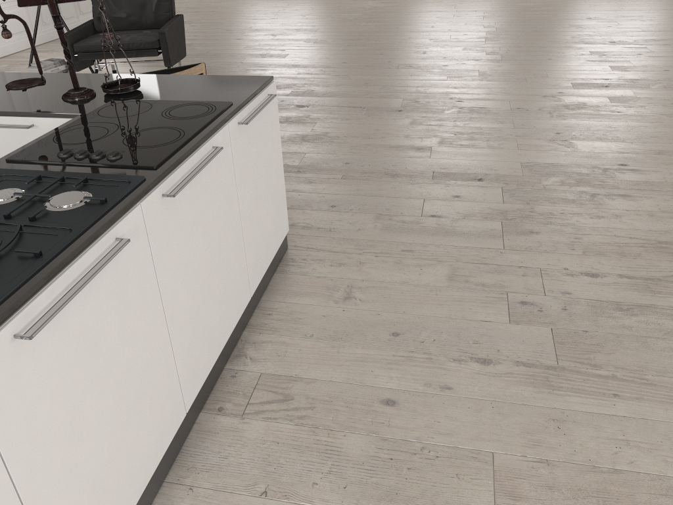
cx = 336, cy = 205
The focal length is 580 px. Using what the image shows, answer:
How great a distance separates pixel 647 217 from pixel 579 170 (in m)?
0.65

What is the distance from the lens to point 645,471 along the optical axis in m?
1.74

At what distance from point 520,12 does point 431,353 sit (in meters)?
7.86

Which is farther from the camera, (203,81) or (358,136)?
(358,136)

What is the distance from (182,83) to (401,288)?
1322mm

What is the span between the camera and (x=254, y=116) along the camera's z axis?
7.33 feet

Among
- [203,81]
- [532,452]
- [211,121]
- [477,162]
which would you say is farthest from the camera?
[477,162]

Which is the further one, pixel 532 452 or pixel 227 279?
pixel 227 279

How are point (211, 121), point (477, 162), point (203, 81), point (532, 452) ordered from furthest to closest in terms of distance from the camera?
1. point (477, 162)
2. point (203, 81)
3. point (211, 121)
4. point (532, 452)

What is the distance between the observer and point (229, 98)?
2.29m

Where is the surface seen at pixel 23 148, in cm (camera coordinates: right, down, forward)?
(-101, -18, 187)

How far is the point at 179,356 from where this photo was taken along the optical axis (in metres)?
1.80

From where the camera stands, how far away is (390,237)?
3.02 m

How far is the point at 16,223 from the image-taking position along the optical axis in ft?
4.60

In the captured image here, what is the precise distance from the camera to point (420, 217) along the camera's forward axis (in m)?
3.19

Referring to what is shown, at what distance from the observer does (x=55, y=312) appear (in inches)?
46.0

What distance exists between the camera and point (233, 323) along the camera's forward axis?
2243 millimetres

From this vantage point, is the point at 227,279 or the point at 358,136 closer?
the point at 227,279

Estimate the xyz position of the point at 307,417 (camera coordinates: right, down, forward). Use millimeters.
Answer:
(-99, 718, 1976)

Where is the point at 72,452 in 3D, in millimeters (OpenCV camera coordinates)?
(-593, 554, 1306)

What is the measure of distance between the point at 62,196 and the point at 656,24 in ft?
26.9

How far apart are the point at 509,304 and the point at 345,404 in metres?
0.88

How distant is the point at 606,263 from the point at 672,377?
2.45ft
